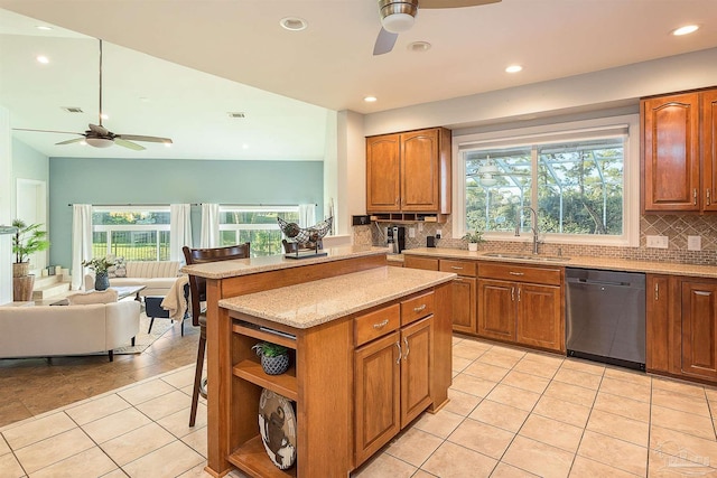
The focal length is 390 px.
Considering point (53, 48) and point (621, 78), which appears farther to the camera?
point (53, 48)

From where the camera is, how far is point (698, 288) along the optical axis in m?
2.95

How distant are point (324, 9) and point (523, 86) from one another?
7.72 ft

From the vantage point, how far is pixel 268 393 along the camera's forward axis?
77.7 inches

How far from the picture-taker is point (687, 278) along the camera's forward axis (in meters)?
2.99

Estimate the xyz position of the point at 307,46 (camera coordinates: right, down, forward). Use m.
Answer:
(-0.38, -1.45, 2.94)

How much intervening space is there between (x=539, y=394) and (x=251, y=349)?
215 centimetres

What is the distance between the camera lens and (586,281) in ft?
11.2

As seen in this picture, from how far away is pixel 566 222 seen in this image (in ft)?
13.5

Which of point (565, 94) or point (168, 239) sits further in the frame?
point (168, 239)

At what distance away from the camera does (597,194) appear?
394 centimetres

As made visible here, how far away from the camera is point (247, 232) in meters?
8.97

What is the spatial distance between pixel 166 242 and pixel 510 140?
753 cm

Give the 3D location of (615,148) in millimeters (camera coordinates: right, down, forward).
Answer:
(2521, -890, 3822)

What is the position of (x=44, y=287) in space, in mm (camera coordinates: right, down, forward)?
(-6351, 974, 7879)

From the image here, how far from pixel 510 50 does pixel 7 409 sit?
15.0 feet

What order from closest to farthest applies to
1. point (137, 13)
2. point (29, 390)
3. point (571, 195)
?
point (137, 13) < point (29, 390) < point (571, 195)

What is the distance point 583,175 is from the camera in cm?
403

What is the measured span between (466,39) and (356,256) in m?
1.76

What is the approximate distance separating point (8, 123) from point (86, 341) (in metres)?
4.89

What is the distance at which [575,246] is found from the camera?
4008mm

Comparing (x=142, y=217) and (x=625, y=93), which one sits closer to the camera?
(x=625, y=93)

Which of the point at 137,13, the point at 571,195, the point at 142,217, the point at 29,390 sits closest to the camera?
the point at 137,13
